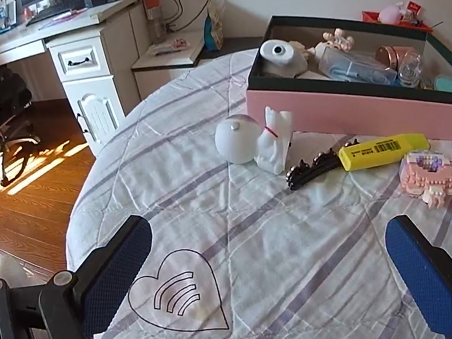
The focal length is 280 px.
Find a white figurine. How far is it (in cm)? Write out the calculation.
Pixel: (240, 139)
Edge pixels: (216, 127), (288, 144)
Size in the image = √((288 - 216)² + (144 - 127)²) = 74 px
Actual size ≈ 6.3 cm
Depth = focal length × actual size / size in the image = 280 × 6.3 / 74 = 23.8 cm
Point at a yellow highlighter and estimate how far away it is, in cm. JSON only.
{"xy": [381, 151], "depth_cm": 24.1}
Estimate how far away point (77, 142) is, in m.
1.410
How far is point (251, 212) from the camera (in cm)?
21.3
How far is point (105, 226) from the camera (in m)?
0.197
